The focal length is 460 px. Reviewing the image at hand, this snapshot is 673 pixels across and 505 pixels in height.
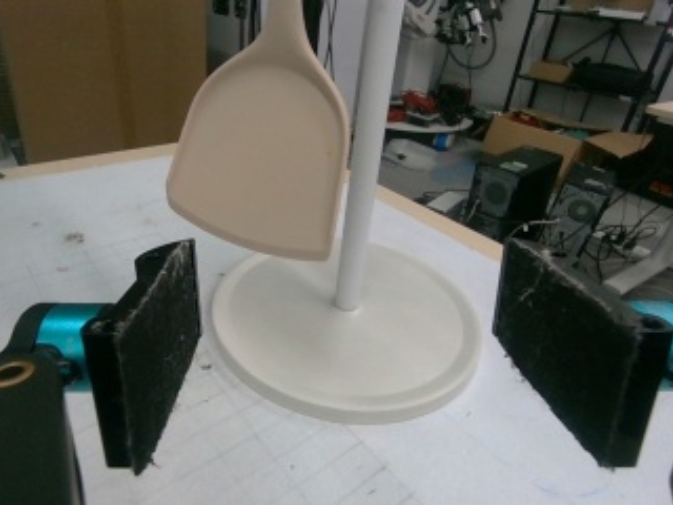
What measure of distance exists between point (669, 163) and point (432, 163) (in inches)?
47.58

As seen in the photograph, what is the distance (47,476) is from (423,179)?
8.405 ft

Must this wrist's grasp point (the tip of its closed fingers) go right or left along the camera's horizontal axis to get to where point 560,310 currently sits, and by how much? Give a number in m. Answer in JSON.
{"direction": "right", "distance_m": 0.039}

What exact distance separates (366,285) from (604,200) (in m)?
1.52

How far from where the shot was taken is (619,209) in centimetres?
248.5

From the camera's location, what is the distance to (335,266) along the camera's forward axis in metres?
0.41

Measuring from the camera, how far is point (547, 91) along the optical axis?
3168 millimetres

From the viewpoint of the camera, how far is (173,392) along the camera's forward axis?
0.274 ft

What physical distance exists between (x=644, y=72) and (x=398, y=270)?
285.3 centimetres

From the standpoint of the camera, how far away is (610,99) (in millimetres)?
2888

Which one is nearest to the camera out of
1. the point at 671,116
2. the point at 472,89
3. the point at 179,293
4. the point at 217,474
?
the point at 179,293

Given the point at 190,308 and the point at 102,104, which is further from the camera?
the point at 102,104

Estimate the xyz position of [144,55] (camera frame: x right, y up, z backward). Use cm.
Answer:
(-77.1, 78.7, -176.4)

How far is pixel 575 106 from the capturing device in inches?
120.70

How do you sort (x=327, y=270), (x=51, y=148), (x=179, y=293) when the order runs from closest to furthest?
(x=179, y=293) < (x=327, y=270) < (x=51, y=148)

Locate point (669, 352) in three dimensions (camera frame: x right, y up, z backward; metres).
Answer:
(0.047, -0.014, -0.069)

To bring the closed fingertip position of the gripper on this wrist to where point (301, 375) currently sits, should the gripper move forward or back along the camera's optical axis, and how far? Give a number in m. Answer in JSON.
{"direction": "forward", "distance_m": 0.182}

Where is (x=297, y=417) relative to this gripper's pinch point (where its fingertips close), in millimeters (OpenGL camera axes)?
(-24, -95, -166)

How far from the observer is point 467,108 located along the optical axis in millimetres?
3337

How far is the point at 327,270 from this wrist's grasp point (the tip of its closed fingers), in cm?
29.3

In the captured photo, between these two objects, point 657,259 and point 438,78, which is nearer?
point 657,259

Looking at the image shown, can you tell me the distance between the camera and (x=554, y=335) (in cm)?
8.5

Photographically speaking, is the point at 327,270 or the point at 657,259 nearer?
the point at 327,270

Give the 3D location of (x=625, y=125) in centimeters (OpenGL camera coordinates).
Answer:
(162.6, 72.0, -270.3)

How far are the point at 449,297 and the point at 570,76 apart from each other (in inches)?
116.91

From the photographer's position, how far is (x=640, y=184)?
2.66 meters
